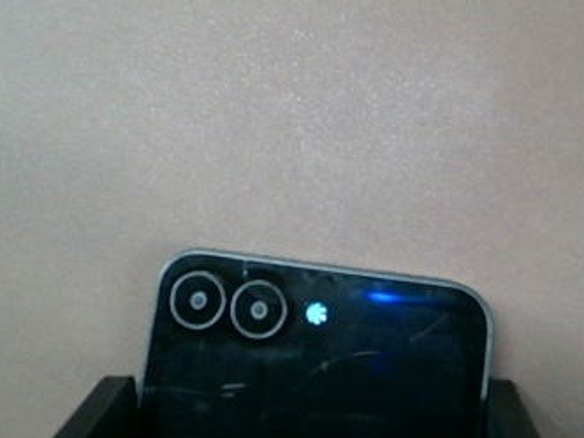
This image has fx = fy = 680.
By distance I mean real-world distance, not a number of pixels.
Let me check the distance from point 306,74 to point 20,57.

7.6 centimeters

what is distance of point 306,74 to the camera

16.6 centimeters

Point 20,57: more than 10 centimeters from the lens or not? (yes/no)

Yes

